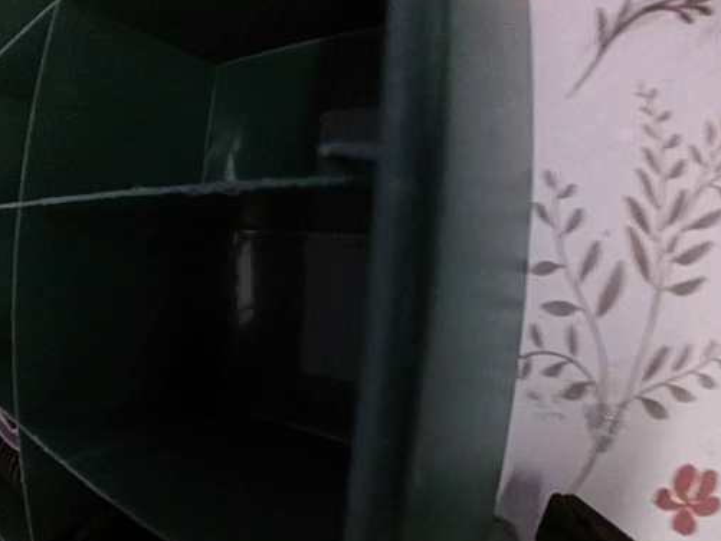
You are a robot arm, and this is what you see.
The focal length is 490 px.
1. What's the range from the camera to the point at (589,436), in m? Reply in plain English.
Measured from the camera, the point at (589,436) is 0.101 meters away.
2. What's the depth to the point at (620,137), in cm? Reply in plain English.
The point at (620,137) has a depth from the camera of 9.8 centimeters.
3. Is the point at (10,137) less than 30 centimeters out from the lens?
yes
